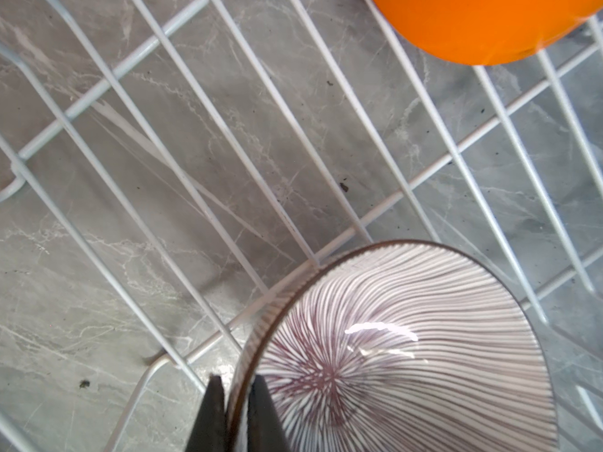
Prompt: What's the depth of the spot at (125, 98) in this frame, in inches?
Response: It's 5.1 inches away.

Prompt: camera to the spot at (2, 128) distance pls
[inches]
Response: 4.6 inches from the camera.

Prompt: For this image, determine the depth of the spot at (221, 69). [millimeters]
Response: About 140 millimeters from the camera.

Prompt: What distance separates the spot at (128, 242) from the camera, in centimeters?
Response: 14.1 centimeters or so.

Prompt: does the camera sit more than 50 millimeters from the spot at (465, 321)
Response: yes

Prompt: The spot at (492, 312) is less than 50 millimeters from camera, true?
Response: no

